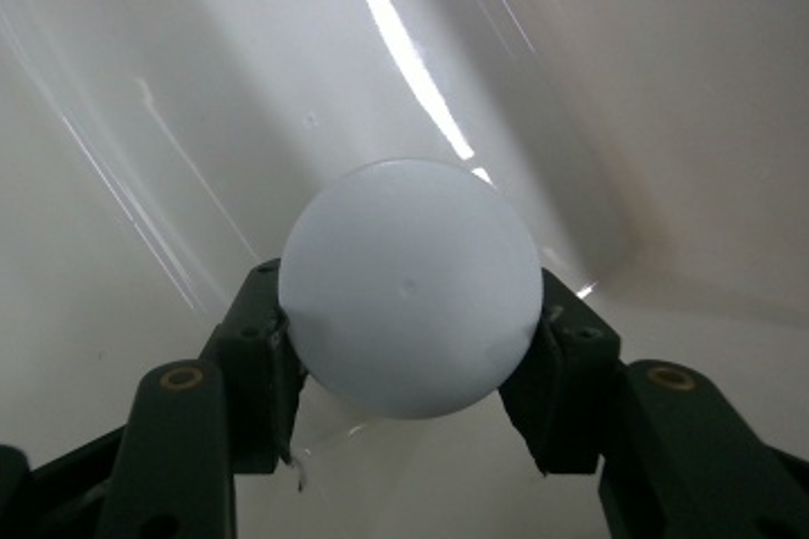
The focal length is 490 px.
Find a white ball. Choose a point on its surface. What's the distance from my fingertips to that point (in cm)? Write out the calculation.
Where the fingertips would meet: pixel (395, 297), depth ≈ 11.2 cm
White ball: pixel (412, 277), depth ≈ 8.1 cm
Forward = object depth - fingertip depth = 8.1 - 11.2 = -3.1 cm
Right of the fingertips ≈ 0.0 cm
Down from the fingertips ≈ -0.5 cm
Distance = √(forward² + right² + down²) = √((-3.1)² + 0.0² + (-0.5)²) = 3.1 cm
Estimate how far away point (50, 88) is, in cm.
17.3
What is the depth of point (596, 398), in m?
0.074
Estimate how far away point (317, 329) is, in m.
0.083
